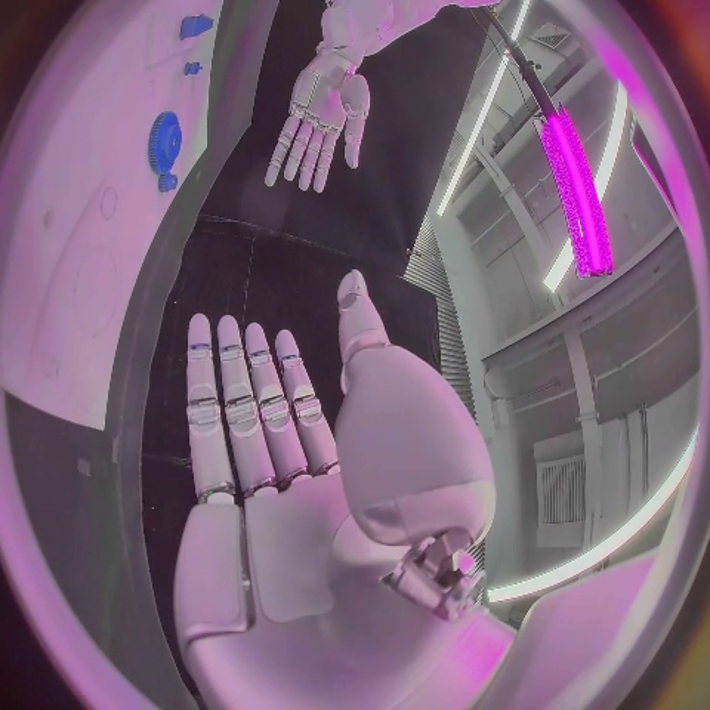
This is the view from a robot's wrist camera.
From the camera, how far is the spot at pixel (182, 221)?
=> Around 250 mm.
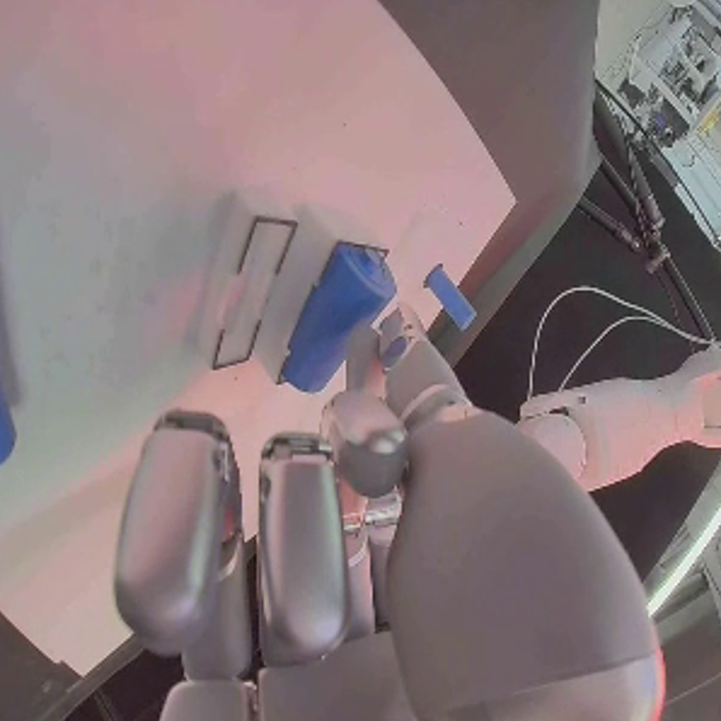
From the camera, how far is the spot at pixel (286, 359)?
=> Around 154 mm.
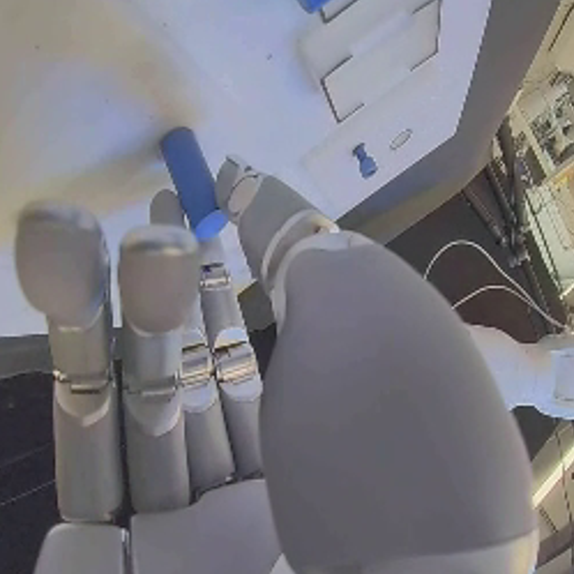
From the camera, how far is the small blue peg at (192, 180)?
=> Around 120 mm.
